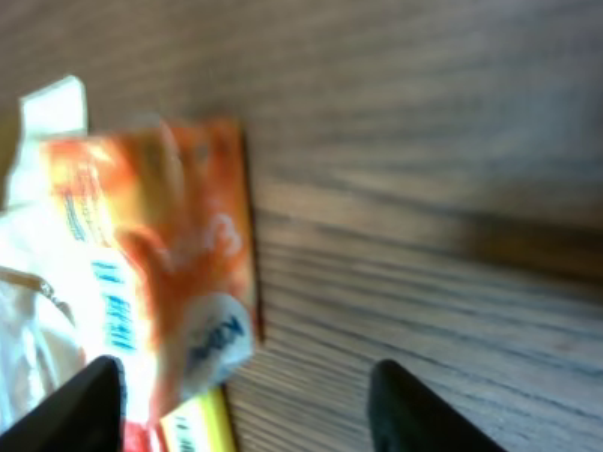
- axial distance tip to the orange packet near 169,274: 31mm
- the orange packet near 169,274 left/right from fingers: 20mm to the left
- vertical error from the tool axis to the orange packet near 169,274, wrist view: 5mm up
